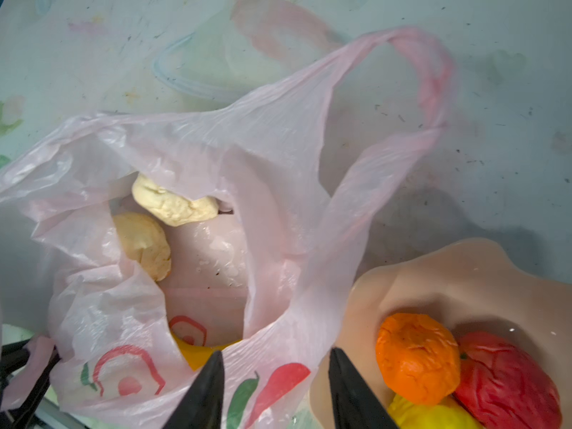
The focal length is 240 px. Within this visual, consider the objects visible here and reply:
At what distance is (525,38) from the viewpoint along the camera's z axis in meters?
0.295

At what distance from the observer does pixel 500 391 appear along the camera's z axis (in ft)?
0.594

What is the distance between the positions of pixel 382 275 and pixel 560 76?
0.973 ft

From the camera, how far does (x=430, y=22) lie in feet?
1.011

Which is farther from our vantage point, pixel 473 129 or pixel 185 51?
pixel 185 51

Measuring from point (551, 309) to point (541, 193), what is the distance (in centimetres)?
12.2

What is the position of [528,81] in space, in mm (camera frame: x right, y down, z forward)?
(268, -138, 287)

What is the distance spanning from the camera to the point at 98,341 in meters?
0.186

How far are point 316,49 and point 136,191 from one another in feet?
0.885

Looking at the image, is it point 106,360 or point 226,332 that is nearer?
point 106,360

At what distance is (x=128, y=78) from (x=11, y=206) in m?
0.246

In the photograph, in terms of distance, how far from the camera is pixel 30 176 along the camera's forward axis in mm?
165

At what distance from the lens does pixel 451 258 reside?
21.3 cm

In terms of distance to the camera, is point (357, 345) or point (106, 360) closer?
point (106, 360)

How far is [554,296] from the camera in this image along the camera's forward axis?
0.202 m

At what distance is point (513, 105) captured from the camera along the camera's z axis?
0.284m

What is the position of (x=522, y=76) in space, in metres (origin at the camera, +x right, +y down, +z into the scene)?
(0.262, -0.144, 0.288)

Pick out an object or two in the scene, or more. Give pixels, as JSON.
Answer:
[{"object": "plastic bag", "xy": [260, 148]}]
